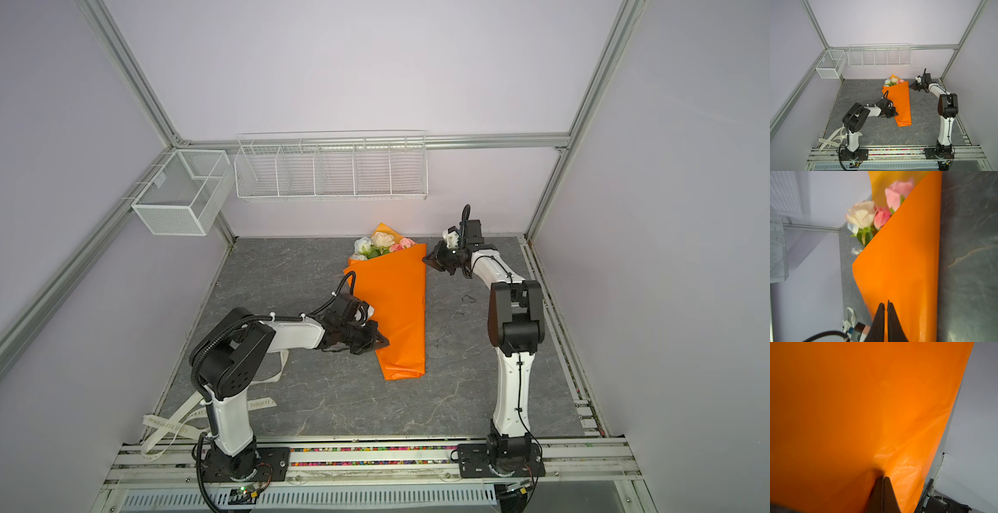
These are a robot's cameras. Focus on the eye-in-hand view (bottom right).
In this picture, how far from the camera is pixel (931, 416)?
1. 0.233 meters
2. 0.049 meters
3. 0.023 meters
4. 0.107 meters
4. 0.107 meters
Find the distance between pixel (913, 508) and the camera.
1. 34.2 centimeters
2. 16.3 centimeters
2. 16.3 centimeters
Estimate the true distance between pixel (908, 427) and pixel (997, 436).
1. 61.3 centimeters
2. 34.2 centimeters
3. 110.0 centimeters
1. 61.3 centimeters
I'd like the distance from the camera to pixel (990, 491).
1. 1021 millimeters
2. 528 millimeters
2. 528 millimeters
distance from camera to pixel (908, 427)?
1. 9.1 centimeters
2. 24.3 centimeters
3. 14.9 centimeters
1. 9.1 centimeters
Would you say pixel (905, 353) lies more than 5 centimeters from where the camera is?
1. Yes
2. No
1. Yes
